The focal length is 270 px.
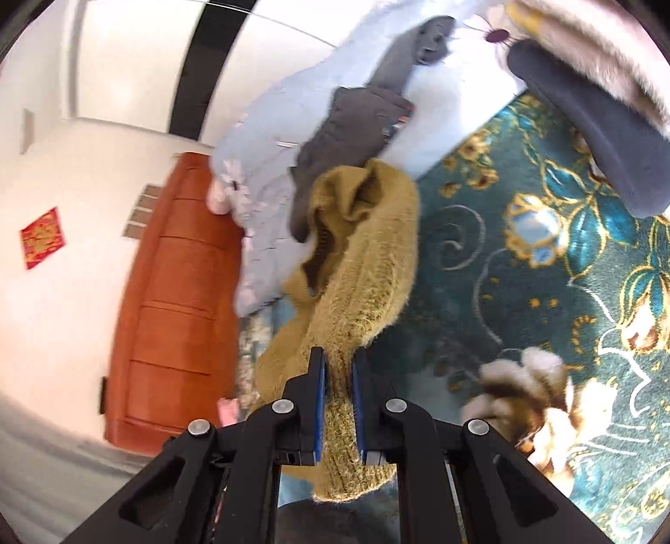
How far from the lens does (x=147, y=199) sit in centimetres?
136.2

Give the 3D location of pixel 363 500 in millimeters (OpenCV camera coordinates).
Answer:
(43, 335, 289)

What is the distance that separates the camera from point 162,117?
1450mm

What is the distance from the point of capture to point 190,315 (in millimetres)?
1119

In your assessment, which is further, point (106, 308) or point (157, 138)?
point (157, 138)

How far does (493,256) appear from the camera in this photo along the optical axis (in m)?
0.246

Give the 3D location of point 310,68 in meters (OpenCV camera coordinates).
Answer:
(-0.114, -0.964, 0.999)

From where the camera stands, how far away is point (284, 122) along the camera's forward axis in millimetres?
921

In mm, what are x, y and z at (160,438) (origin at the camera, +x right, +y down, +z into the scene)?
(-760, 708, 819)

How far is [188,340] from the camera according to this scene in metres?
1.068

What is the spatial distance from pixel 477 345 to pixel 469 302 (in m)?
0.048

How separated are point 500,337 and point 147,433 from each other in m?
1.302

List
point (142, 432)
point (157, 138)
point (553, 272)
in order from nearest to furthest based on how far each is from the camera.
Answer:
point (553, 272) < point (142, 432) < point (157, 138)

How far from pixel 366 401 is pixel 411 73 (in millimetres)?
511

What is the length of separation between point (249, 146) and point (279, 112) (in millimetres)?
187

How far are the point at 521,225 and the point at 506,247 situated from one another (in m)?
0.028

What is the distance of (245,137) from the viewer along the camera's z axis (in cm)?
100.0

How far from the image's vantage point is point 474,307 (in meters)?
0.254

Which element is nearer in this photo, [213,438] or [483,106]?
[213,438]

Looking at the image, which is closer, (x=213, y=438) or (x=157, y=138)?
(x=213, y=438)

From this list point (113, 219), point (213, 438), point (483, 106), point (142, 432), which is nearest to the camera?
point (213, 438)

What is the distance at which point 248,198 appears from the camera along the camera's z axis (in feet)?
3.467

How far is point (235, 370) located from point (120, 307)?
670mm
